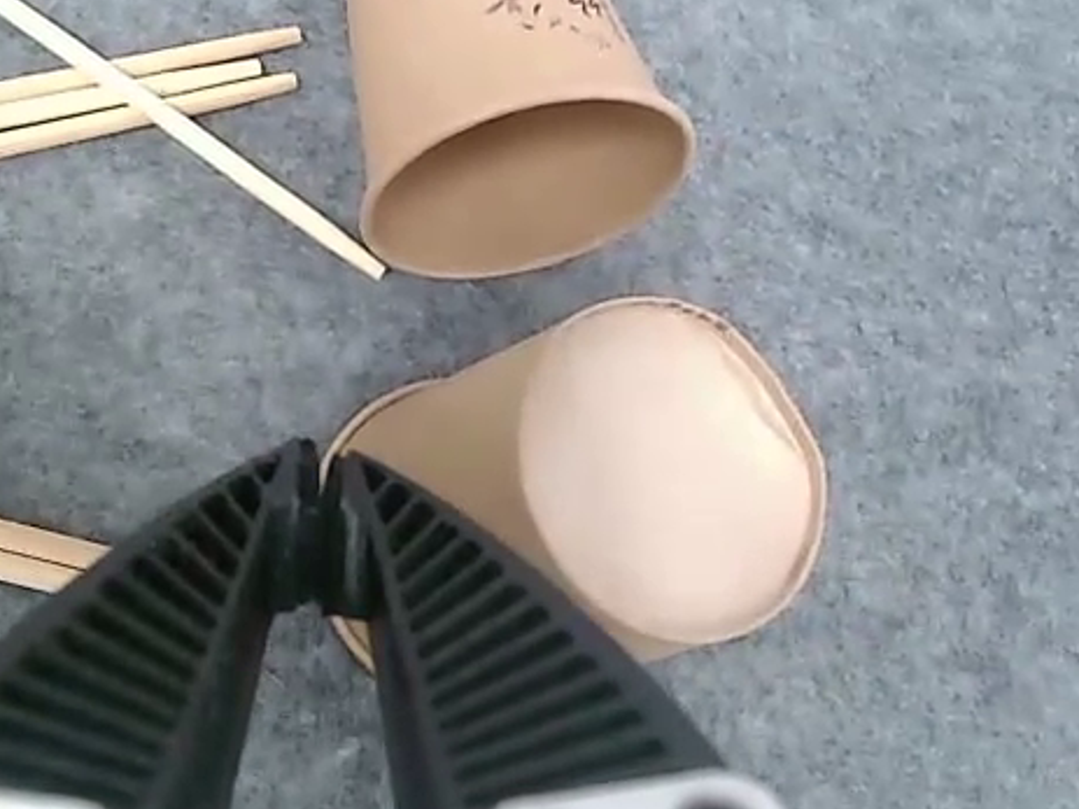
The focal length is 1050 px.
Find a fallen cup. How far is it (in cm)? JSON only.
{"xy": [639, 476], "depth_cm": 15.9}
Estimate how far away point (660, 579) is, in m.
0.15
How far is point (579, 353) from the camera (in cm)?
16.3
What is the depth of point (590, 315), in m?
0.17
